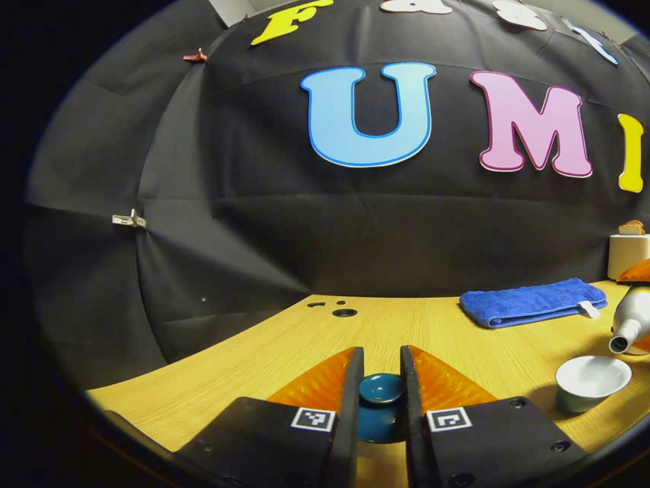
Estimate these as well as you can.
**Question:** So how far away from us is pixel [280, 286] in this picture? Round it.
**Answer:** ~0.71 m

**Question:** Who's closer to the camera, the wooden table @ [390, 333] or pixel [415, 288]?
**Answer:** the wooden table @ [390, 333]

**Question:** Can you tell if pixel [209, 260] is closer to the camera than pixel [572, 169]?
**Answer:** no

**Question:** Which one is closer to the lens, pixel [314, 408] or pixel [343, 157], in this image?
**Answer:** pixel [314, 408]

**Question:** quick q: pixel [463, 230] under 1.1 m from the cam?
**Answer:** yes

